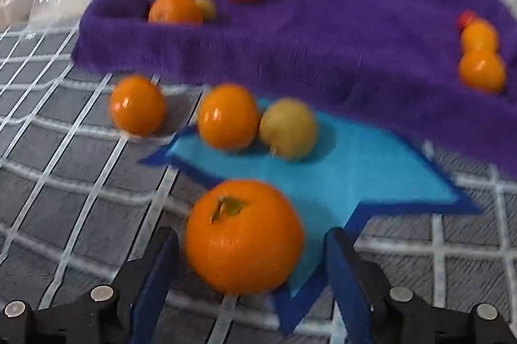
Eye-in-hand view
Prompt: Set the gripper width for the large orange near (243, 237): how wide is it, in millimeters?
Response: 40 millimeters

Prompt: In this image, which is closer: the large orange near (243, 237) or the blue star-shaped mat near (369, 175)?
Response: The large orange

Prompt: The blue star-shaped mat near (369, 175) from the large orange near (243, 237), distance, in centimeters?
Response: 7.7 centimeters

